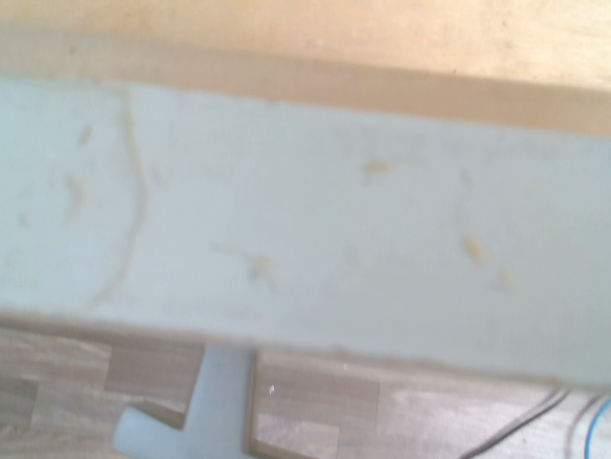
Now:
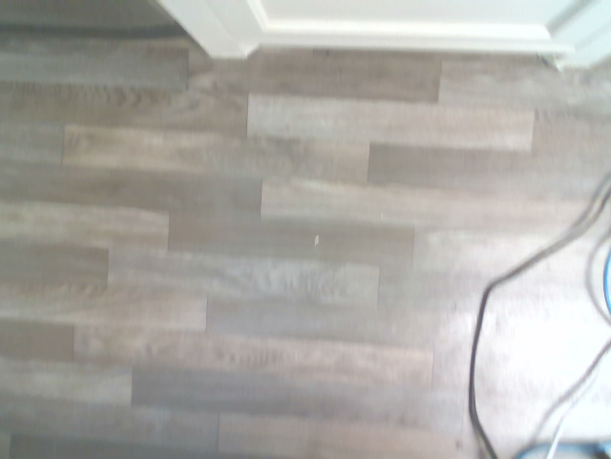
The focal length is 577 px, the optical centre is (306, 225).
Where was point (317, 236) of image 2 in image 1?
[272, 386]
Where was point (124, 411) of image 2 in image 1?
out of view
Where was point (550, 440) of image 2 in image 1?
out of view
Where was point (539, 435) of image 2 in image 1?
out of view
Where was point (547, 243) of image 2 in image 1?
[523, 413]
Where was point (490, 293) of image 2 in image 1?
out of view
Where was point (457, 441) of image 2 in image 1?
out of view
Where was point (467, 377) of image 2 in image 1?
out of view
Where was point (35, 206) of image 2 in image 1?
out of view
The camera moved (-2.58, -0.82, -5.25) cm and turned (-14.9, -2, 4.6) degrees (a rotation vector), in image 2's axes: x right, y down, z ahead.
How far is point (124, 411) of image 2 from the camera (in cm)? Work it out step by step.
Match in image 1: out of view, so can't triangulate
Estimated depth ≈ 98.1 cm
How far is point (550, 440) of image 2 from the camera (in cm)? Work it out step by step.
Match in image 1: out of view, so can't triangulate
Estimated depth ≈ 93.8 cm
